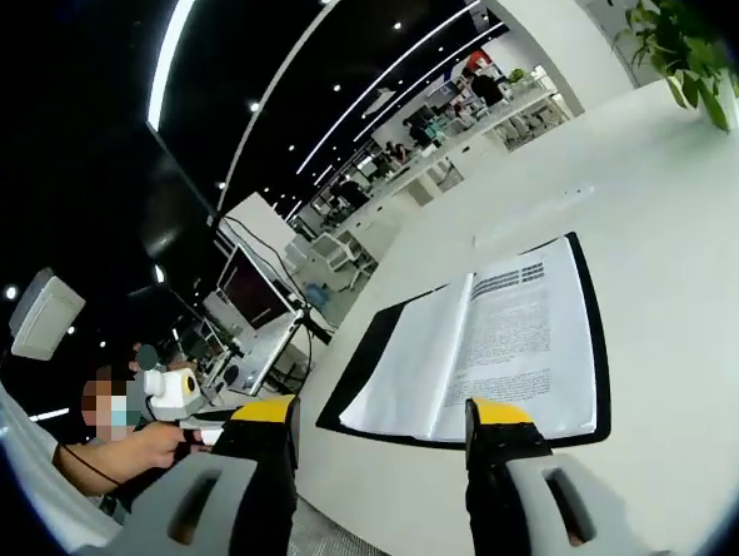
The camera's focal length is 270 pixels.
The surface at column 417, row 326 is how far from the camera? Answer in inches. About 19.0 inches
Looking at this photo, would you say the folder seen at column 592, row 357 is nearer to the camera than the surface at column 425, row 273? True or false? True
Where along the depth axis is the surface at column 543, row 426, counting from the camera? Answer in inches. About 6.7 inches
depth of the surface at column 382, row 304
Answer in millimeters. About 688 millimeters
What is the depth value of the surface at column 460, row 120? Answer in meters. About 3.501 meters
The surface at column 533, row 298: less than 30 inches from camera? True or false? True
